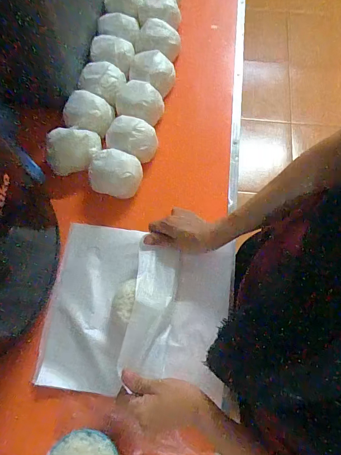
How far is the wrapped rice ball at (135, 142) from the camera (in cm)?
55.6
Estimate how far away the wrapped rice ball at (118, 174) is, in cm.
54.1
